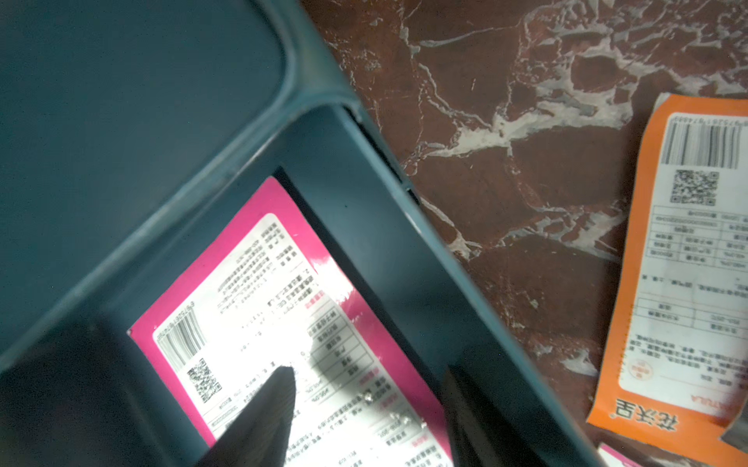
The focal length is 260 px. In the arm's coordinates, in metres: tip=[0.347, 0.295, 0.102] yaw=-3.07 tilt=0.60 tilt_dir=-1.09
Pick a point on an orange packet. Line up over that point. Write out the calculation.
Orange packet: pixel (674, 373)
Spot straight below the gripper: (402, 320)
Offset right in the picture ≈ 0.139 m
Offset up in the picture ≈ -0.014 m
Picture right, in the arm's axes = (cos(yaw), sin(yaw)) = (cos(-3.07), sin(-3.07)) = (-0.997, -0.072)
Picture up, in the arm's axes = (-sin(yaw), cos(yaw)) = (0.072, -0.997)
Move = offset right × picture right + offset up × picture up = 0.139 × (-0.997, -0.072) + (-0.014) × (0.072, -0.997) = (-0.140, 0.004) m
Goal = tip + move = (0.347, 0.295) + (-0.140, 0.004) = (0.207, 0.299) m
Length of the move = √((-0.140)² + 0.004²) = 0.140 m
Already lined up (within 0.02 m)? 0.140 ≥ 0.02, so no
